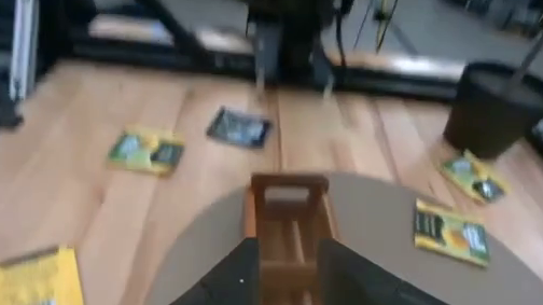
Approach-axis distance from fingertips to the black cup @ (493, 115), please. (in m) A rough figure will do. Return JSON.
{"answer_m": 0.34}
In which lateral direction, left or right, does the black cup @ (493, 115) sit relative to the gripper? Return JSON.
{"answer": "right"}
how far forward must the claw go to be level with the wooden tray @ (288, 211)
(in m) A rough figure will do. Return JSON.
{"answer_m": 0.21}
